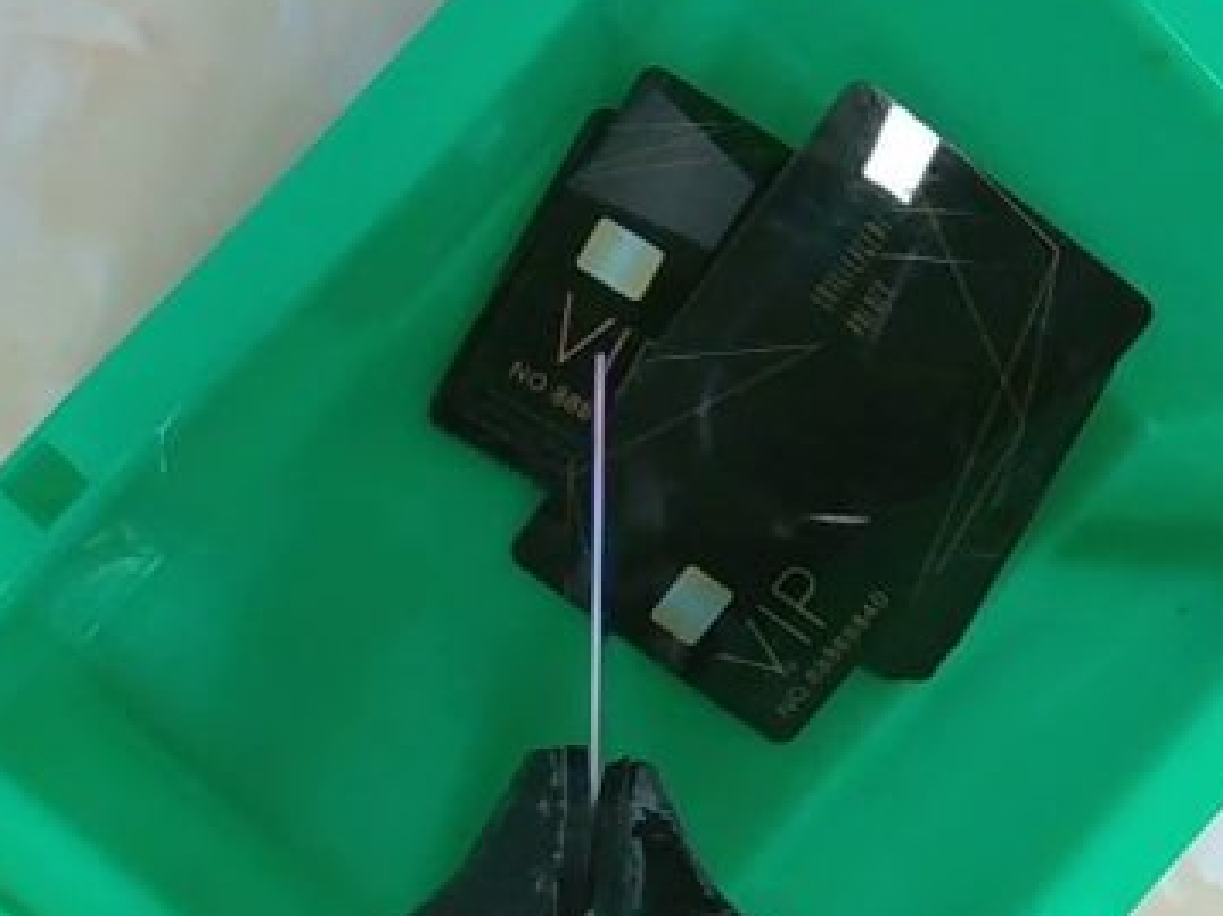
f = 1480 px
Q: Depth reading at the green bin?
A: 225 millimeters
Q: Measure longest side of the dark VIP card near [667, 165].
A: 62 millimeters
Q: how wide the dark VIP card near [667, 165] is?
A: 25 millimeters
Q: Measure how far the dark VIP card near [667, 165] and the green bin near [227, 668] are from each other.
A: 101 millimeters
